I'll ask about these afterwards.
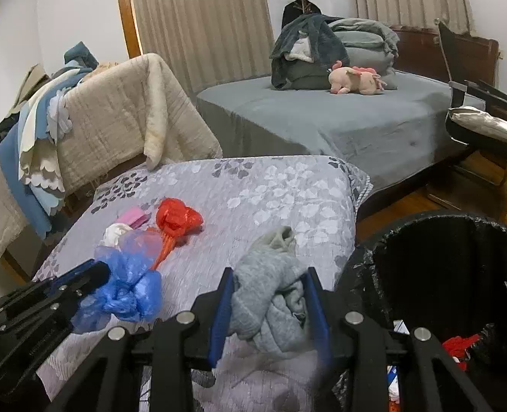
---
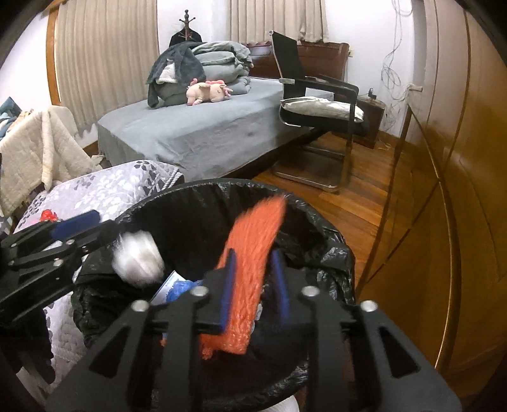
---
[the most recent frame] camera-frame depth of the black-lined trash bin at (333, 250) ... 195 mm
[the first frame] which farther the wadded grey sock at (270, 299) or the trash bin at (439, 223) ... the trash bin
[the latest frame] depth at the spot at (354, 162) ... 1416 mm
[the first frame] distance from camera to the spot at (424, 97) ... 947 mm
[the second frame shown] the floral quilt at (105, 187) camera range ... 362 mm
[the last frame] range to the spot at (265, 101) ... 1088 mm
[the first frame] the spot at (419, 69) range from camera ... 1594 mm
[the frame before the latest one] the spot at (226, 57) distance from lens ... 2189 mm
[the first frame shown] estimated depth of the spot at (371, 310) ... 172 mm
